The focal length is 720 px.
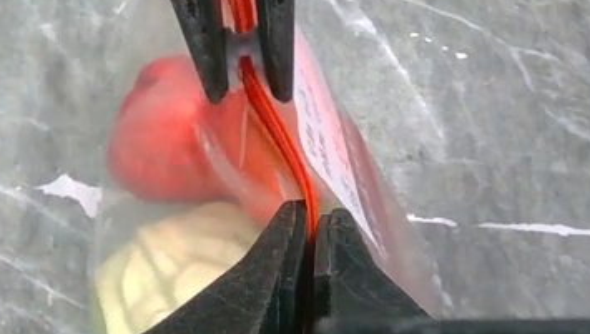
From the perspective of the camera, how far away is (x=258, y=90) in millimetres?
174

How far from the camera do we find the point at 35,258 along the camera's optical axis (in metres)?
0.350

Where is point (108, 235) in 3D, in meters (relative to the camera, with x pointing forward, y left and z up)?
(0.343, 0.086, -0.031)

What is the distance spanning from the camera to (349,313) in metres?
0.088

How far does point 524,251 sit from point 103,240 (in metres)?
0.220

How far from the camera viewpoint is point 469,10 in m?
0.428

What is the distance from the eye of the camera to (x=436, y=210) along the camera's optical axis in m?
0.389

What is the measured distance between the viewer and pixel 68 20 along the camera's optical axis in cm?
38.6

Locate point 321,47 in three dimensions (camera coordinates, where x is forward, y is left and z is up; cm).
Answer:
(40.5, -1.5, 6.8)

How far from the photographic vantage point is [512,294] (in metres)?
0.383

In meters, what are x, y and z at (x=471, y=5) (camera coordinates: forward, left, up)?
(0.429, -0.108, 0.098)

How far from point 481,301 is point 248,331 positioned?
0.320 meters

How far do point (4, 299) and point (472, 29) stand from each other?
292 mm

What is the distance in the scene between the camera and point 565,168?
409 mm

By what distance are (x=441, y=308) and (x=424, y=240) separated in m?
0.036

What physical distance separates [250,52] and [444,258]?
0.795 ft

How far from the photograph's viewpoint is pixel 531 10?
1.428 feet

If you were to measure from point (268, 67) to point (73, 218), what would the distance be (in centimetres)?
22.0
